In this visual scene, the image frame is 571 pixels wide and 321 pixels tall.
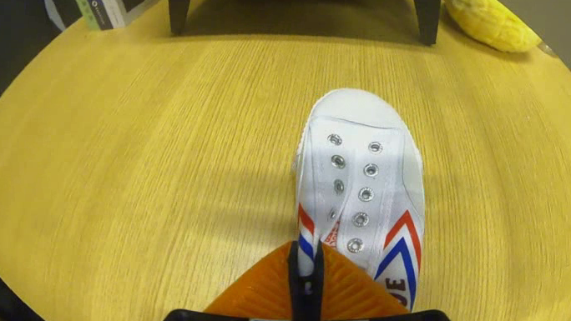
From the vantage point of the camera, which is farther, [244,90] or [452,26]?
[452,26]

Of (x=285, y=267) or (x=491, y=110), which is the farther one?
(x=491, y=110)

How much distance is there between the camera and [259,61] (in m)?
0.26

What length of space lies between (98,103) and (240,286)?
0.27m

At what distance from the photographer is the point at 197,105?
230mm

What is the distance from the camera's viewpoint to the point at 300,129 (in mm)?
208

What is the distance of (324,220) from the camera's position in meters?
0.14

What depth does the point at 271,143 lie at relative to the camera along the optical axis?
0.20 meters

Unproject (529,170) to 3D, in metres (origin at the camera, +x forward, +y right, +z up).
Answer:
(0.168, 0.211, -0.016)

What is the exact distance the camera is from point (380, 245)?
0.422ft

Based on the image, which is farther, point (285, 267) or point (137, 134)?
point (137, 134)

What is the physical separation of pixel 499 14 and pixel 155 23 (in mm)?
499

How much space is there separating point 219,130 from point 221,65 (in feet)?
0.32

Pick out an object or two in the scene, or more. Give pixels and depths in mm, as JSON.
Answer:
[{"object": "wooden table", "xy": [104, 145], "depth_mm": 211}, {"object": "white shoe", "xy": [361, 183], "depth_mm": 140}]

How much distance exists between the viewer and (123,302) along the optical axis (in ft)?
0.46

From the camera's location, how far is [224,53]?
0.894ft

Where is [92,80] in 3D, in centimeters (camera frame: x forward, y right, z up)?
(27.2, -25.1, 10.9)

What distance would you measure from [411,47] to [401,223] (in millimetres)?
248
